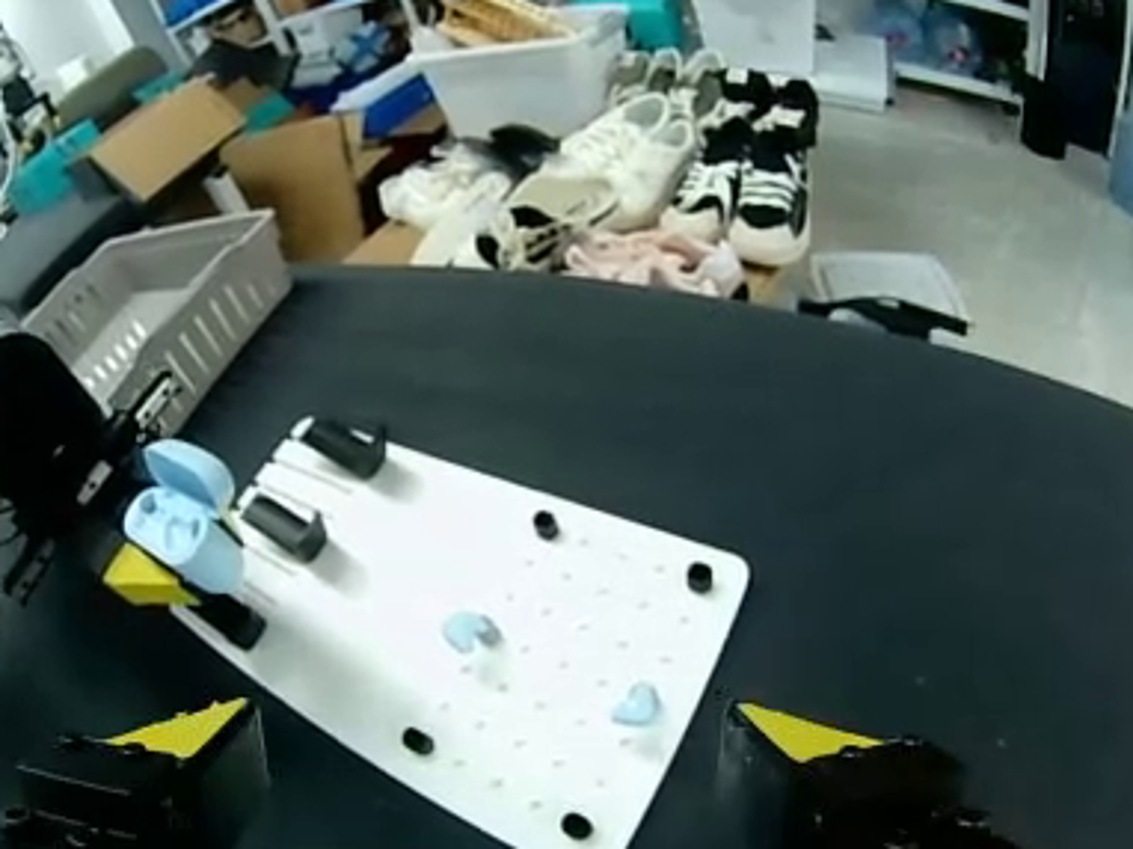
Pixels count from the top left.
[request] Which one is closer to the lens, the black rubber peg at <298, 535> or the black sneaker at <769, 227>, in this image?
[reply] The black rubber peg
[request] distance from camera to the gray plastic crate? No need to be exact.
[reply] 62 cm
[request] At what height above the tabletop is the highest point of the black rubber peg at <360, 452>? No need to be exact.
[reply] 4 cm
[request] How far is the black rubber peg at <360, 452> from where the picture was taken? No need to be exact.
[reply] 35 cm
